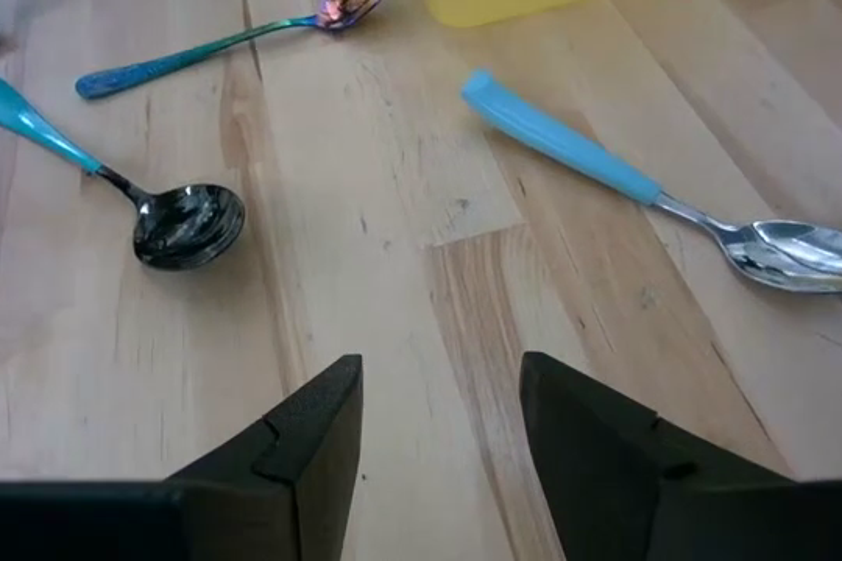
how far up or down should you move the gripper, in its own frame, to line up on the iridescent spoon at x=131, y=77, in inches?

It's 2.7 inches up.

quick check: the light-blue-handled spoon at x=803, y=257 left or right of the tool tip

Right, no doubt.

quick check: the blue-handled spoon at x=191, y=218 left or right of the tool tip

Left, no doubt.

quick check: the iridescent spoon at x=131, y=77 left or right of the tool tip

Left, no doubt.

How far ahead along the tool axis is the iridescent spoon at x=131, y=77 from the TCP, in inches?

Roughly 6.7 inches ahead of the tips.

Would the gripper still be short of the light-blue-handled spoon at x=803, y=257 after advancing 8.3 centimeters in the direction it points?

No.

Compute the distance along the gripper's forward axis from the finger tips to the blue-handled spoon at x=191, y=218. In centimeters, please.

The blue-handled spoon at x=191, y=218: 8.6 centimeters.

